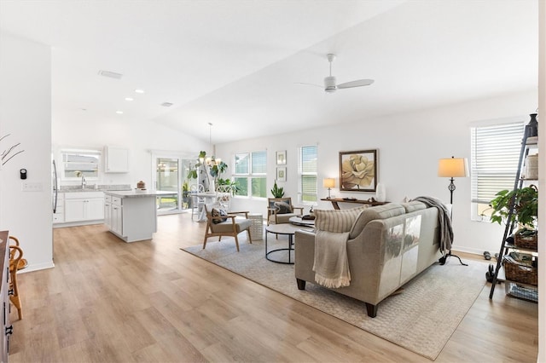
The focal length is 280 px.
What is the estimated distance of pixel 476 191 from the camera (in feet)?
15.1

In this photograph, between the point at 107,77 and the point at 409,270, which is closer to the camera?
the point at 409,270

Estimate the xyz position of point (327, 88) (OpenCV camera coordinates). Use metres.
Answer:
(0.69, -1.18, 3.61)

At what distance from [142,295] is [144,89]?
4312 millimetres

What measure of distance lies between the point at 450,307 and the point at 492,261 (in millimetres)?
2077

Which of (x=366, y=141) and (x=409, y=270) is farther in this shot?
(x=366, y=141)

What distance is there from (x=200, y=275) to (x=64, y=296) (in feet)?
4.53

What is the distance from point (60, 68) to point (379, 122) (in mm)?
5745

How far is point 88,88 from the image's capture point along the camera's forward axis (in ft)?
18.5

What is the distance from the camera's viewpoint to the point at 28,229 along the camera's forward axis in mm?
3727

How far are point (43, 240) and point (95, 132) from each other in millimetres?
4741

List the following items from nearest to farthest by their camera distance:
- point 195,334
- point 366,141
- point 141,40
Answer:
point 195,334, point 141,40, point 366,141

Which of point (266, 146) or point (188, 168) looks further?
point (188, 168)

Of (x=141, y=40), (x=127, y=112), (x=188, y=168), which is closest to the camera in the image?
(x=141, y=40)

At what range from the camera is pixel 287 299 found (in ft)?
9.39

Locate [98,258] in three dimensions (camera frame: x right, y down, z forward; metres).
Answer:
(-2.60, 1.15, 4.25)

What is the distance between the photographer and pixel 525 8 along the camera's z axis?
2.71 metres

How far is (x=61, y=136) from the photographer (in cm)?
720

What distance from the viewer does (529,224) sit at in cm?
272

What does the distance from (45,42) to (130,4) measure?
1.73 m

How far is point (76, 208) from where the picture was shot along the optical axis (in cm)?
692

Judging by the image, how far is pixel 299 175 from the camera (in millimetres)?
7344

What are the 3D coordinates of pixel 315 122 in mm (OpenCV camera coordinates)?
(973, -1366, 6562)
